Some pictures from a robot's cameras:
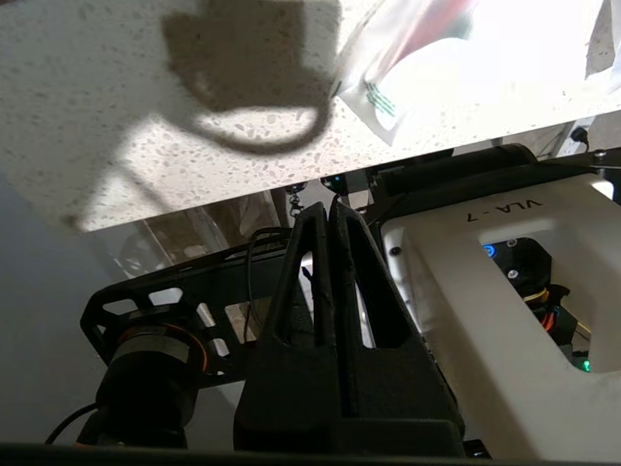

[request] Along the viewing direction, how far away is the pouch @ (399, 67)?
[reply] Around 22.7 centimeters.
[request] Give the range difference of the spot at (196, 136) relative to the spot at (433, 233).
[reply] Around -11.2 centimeters.
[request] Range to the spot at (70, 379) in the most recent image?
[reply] Around 119.2 centimeters.
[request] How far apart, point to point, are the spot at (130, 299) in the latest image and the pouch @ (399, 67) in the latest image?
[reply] Around 32.3 centimeters.
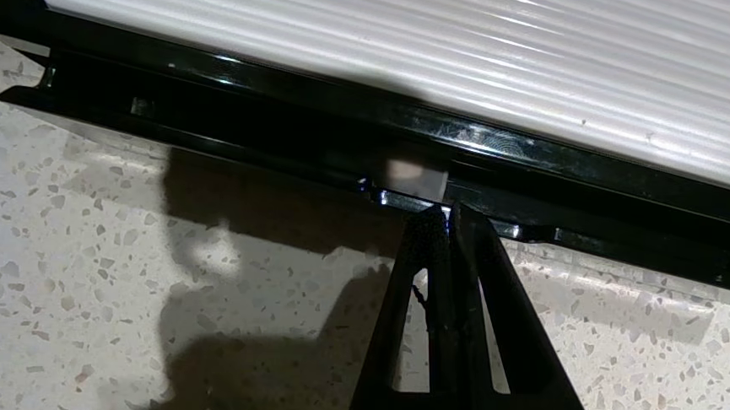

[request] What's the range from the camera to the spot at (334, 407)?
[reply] Around 16.8 centimeters.
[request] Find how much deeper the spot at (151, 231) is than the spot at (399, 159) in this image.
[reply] Around 4.4 centimeters.
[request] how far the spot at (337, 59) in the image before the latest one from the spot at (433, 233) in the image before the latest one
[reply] Around 18.5 centimeters.
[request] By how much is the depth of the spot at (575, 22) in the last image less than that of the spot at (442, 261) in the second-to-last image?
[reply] 20.4 centimeters.
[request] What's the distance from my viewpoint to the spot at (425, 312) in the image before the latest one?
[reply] Around 35.2 centimeters.
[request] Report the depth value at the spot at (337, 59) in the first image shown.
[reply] Around 22.3 centimeters.
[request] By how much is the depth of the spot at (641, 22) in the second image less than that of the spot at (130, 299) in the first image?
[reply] 28.3 centimeters.
